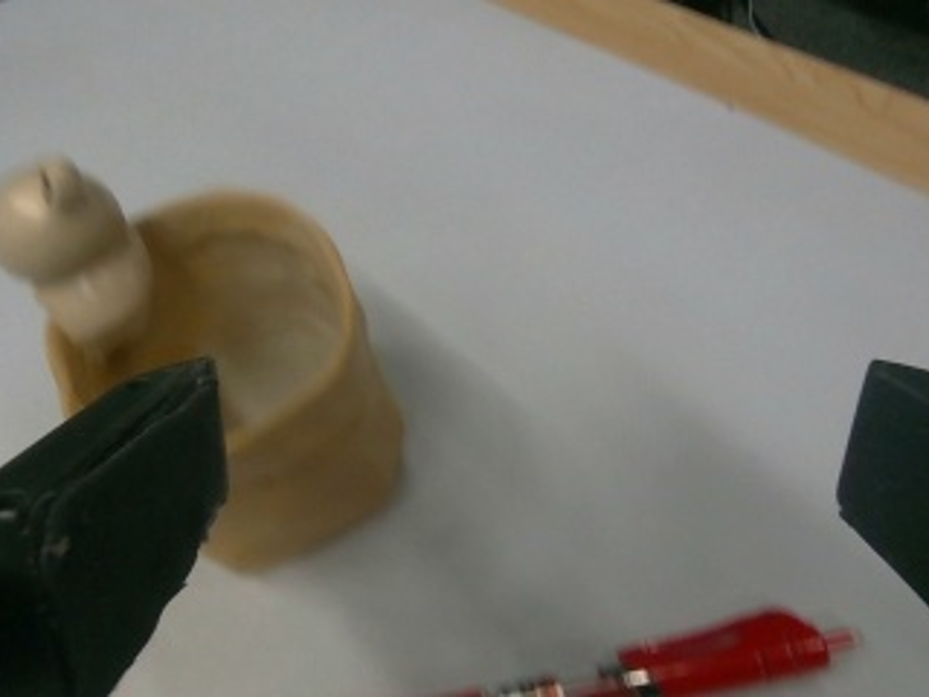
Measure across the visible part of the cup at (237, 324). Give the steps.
True size ≈ 6.5 cm
Edge pixels: (61, 409), (347, 272)
Size in the image = √((347 − 61)² + (409 − 272)²) = 317 px
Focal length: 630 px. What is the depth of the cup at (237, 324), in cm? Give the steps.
Distance from the camera = focal length × true size ÷ size in the image = 630 × 6.5 ÷ 317 = 12.9 cm
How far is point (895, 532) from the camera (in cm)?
7.8
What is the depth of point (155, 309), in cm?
16.4
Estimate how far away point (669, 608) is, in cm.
17.2
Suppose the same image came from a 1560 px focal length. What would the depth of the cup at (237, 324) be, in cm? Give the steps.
Distance from the camera = focal length × true size ÷ size in the image = 1560 × 6.5 ÷ 317 = 32.0 cm
